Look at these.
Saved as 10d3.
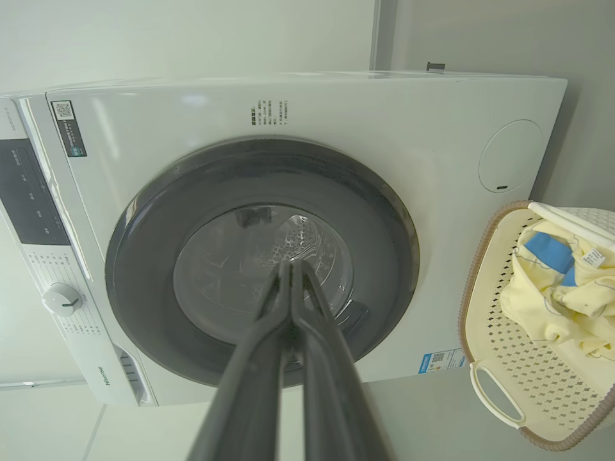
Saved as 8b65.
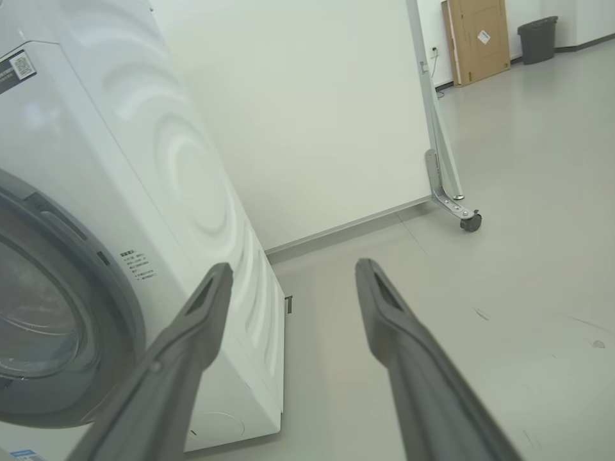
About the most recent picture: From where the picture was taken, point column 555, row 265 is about 76.5cm away.
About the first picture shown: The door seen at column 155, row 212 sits 39.7cm from the camera.
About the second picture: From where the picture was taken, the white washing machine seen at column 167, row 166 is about 48.6cm away.
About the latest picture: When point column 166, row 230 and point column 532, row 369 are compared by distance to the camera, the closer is point column 166, row 230.
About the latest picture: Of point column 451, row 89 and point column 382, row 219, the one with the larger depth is point column 451, row 89.
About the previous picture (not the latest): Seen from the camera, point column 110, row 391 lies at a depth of 57.8cm.
